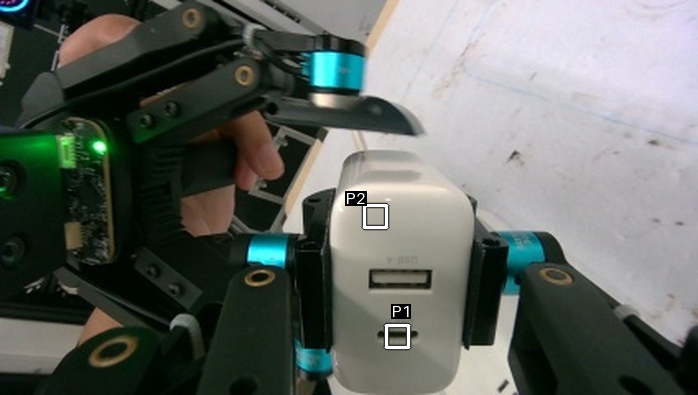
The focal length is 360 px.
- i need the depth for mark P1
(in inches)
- roughly 3.3in
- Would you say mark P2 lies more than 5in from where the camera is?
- no
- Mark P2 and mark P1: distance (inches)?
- roughly 1.2in
